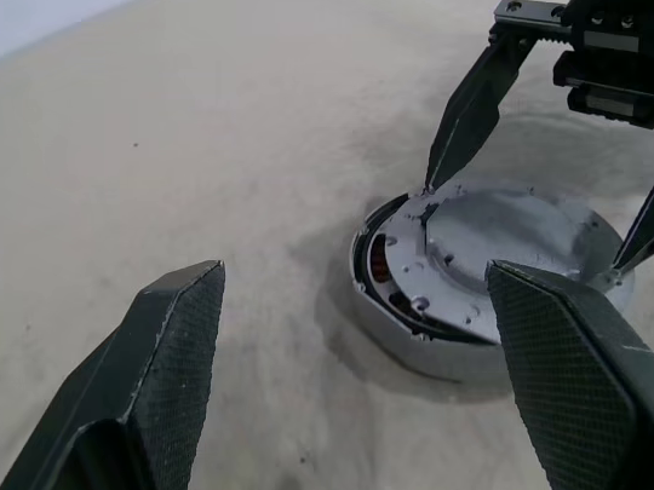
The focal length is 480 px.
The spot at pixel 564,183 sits 257mm from the camera.
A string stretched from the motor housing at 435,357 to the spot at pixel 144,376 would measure 127mm.
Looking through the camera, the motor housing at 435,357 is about 171mm away.
